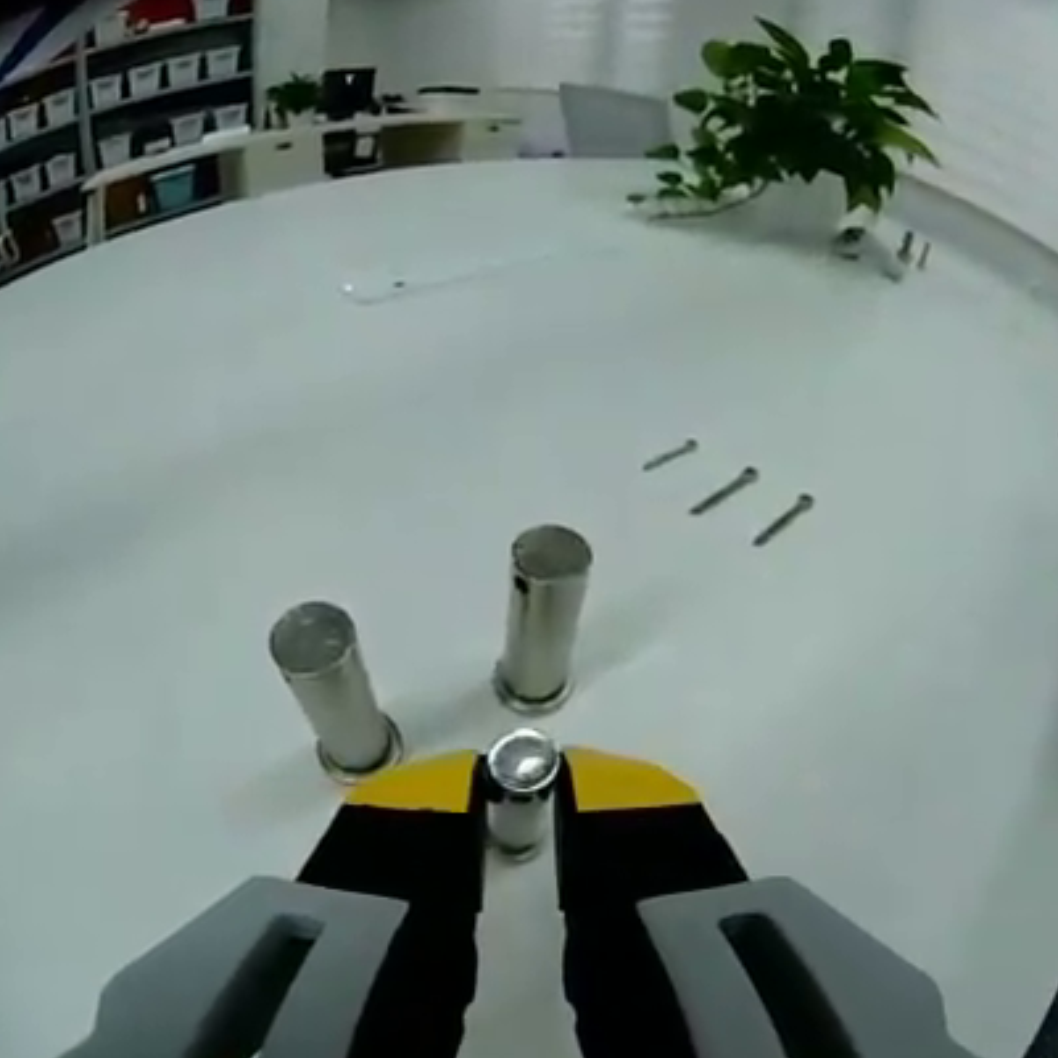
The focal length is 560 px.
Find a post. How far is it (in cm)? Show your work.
Position in the image: (552, 555)
Edge pixels: (508, 615), (576, 624)
Span in the image = √((576 − 508)² + (624 − 615)²) = 69 px
True span ≈ 1.8 cm
Distance from the camera = focal length × true span ÷ span in the image = 560 × 1.8 ÷ 69 = 14.6 cm
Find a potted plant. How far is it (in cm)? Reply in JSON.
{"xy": [294, 98], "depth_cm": 237.5}
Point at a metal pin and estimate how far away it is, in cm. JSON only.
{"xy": [745, 481], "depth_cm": 26.5}
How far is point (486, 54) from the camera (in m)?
3.10
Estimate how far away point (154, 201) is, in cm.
352.3
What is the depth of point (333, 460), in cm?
26.0
